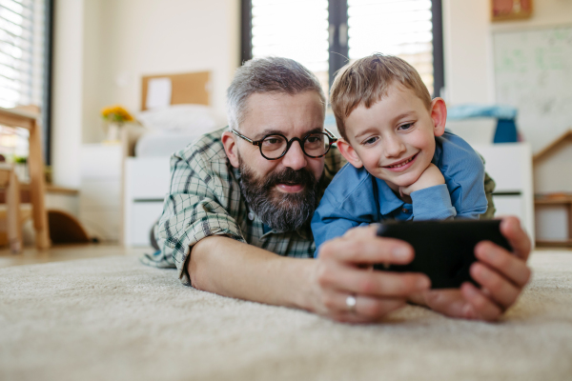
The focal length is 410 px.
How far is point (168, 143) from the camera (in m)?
2.545
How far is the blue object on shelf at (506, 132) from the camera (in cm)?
233.6
